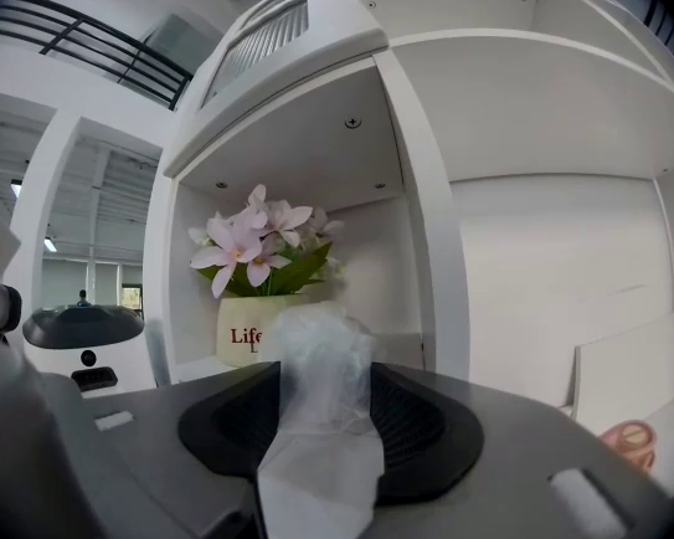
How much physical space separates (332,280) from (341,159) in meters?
0.20

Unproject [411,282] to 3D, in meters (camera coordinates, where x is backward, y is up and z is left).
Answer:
(-0.285, -0.021, -0.117)

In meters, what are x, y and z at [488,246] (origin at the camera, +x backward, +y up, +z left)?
(-0.253, 0.036, -0.242)

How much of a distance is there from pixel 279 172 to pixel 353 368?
0.721 ft

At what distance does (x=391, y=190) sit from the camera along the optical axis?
27.4cm

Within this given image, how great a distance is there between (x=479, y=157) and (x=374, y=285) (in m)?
0.26

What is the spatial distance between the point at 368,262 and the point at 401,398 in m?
0.26

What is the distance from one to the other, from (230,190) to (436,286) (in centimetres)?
27.0

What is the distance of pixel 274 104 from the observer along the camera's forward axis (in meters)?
0.12

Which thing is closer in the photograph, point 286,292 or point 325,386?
point 325,386

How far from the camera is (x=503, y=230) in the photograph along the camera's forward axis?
243mm

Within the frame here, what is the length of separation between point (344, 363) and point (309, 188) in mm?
234

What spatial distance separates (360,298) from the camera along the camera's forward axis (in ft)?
1.04

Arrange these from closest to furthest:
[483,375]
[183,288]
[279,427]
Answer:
1. [279,427]
2. [183,288]
3. [483,375]

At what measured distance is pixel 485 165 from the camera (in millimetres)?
223

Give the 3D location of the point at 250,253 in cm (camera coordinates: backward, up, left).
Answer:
(-12.9, 1.1, 6.3)

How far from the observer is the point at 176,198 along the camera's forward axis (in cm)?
18.3

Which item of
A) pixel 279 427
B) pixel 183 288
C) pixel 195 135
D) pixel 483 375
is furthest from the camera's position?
pixel 483 375

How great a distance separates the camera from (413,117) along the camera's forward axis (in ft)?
0.26

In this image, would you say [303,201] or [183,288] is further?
[303,201]

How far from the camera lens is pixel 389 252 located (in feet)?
1.00

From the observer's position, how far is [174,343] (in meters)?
0.17

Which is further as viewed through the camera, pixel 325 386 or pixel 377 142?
pixel 377 142
